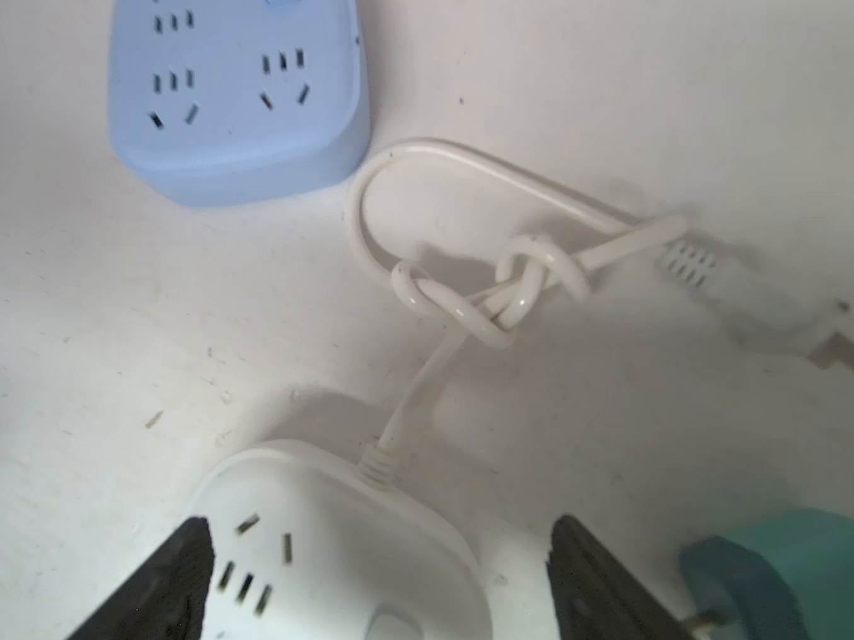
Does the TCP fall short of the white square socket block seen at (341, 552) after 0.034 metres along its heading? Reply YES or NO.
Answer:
NO
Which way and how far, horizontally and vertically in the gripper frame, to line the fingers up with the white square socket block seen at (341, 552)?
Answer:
It's 0.010 metres to the left and 0.029 metres down.
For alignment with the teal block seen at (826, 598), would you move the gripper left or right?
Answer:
Right for the teal block seen at (826, 598).
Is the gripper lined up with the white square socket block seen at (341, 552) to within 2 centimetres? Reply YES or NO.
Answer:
NO
